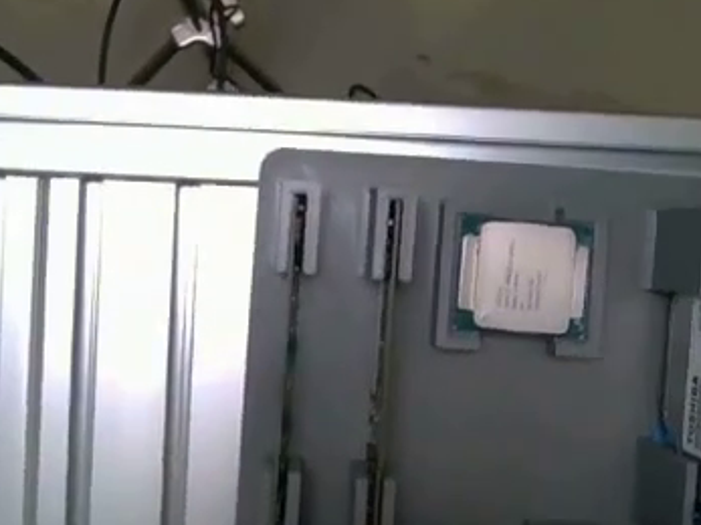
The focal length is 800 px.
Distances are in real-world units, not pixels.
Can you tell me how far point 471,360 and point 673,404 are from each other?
0.258 feet

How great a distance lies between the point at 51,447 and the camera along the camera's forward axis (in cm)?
32.0

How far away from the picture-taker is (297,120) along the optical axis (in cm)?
32.7

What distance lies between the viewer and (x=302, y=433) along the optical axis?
1.049 feet

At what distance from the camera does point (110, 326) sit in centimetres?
32.2

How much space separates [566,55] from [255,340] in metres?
1.025

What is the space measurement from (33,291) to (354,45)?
36.94 inches

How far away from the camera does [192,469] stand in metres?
0.325

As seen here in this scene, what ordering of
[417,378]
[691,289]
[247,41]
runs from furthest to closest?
1. [247,41]
2. [417,378]
3. [691,289]

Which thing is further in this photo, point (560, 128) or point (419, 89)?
point (419, 89)

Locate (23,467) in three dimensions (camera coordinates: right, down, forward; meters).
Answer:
(-0.136, 0.085, 0.319)

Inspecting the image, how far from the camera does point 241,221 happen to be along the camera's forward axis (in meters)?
0.326

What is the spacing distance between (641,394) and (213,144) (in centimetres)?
20.3

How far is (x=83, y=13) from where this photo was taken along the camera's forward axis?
3.748 ft

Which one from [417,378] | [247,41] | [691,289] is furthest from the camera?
[247,41]

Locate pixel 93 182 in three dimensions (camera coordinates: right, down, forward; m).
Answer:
(-0.106, -0.033, 0.321)

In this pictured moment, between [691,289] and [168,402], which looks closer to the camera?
[691,289]

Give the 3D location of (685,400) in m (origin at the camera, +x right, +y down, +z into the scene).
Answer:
(0.126, 0.052, 0.311)

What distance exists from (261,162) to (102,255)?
0.076 meters

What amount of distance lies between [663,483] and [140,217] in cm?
23.0

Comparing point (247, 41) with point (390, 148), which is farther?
point (247, 41)

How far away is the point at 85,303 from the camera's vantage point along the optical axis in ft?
1.057

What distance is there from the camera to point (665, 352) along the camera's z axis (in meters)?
0.336
